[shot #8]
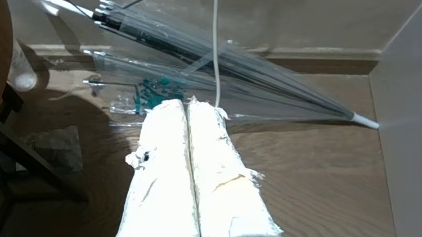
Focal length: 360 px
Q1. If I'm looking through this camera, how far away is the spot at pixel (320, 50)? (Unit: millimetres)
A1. around 807 millimetres

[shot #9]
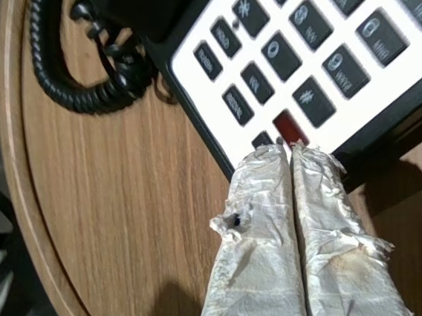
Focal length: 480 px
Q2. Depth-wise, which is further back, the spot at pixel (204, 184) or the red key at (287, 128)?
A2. the spot at pixel (204, 184)

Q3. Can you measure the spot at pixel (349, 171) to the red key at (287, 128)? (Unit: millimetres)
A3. around 27 millimetres

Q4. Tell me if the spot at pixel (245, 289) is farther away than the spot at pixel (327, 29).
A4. no

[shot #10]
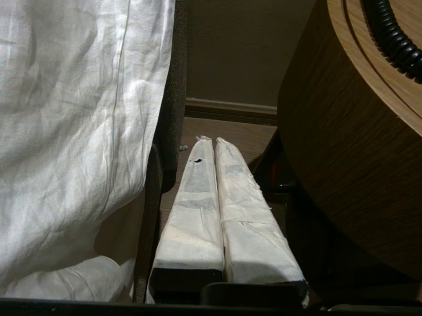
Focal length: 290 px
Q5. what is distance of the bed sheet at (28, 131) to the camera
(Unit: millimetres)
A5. around 143 millimetres

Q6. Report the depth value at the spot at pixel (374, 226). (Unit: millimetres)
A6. around 275 millimetres

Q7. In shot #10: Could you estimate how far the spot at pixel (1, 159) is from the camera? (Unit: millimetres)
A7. around 129 millimetres

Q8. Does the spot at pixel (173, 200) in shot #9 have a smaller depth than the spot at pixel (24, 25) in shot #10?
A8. no

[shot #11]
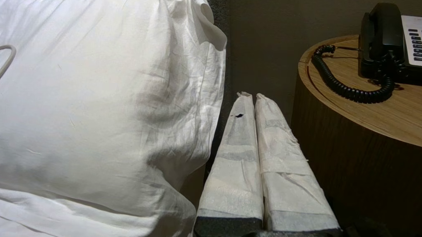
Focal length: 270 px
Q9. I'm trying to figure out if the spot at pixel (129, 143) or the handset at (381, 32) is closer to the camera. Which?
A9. the spot at pixel (129, 143)

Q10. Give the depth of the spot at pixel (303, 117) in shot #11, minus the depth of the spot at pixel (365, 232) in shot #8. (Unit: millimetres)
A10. -279 millimetres

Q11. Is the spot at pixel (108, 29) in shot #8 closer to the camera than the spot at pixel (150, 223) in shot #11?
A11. no

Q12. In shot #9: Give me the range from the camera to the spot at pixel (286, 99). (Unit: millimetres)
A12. around 169 millimetres

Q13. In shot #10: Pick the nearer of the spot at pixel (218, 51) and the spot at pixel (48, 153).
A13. the spot at pixel (48, 153)

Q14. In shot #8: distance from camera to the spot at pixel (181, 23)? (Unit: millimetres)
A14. around 680 millimetres

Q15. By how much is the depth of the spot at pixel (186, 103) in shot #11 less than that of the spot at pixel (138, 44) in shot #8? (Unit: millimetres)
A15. 311 millimetres

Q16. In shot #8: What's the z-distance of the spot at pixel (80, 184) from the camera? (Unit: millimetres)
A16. around 709 millimetres

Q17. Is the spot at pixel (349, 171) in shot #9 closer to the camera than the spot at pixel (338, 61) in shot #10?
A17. yes

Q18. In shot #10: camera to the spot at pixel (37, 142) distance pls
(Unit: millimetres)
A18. around 148 millimetres

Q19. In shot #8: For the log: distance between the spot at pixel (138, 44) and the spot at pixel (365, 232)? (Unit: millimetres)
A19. around 564 millimetres

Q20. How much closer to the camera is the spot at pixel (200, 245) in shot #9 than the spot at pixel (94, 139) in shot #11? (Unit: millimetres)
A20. 43 millimetres

